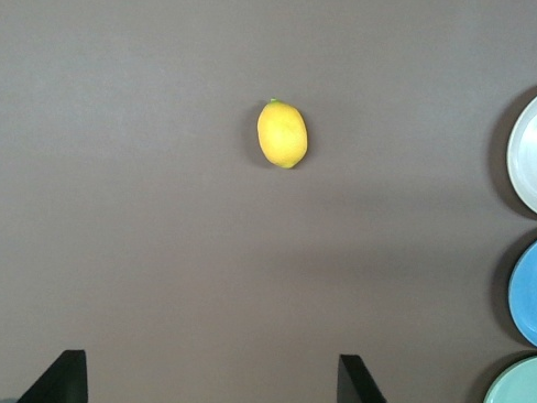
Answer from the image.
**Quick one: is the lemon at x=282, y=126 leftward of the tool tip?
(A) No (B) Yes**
A

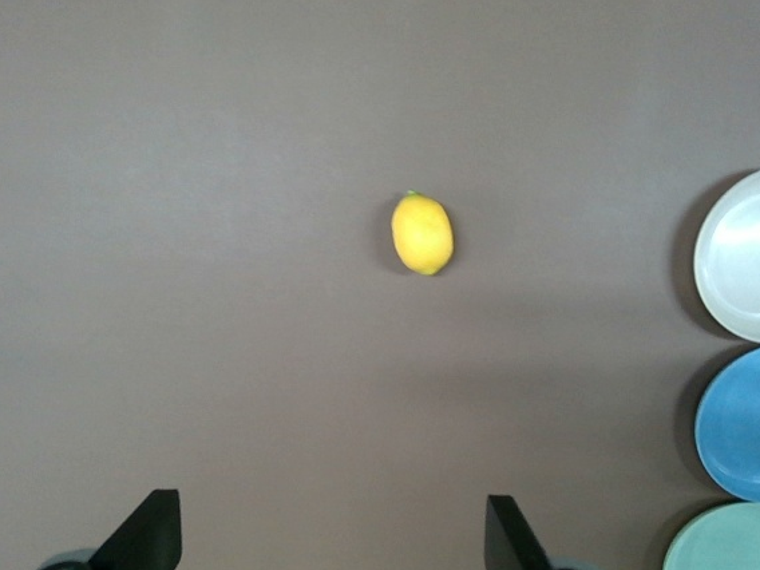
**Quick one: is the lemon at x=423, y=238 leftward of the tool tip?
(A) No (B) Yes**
A

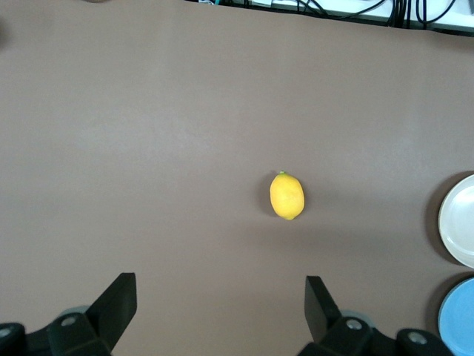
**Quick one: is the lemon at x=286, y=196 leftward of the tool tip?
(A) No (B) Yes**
A

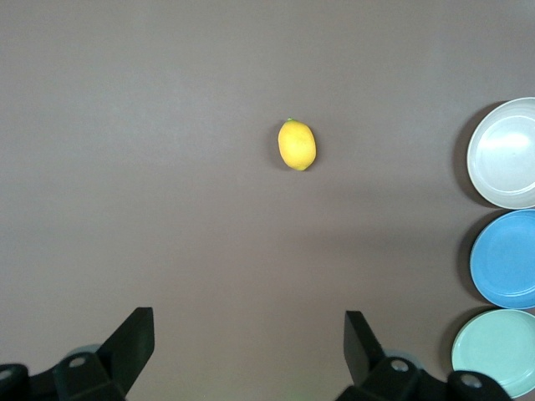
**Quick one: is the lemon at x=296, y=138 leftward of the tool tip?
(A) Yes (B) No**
B

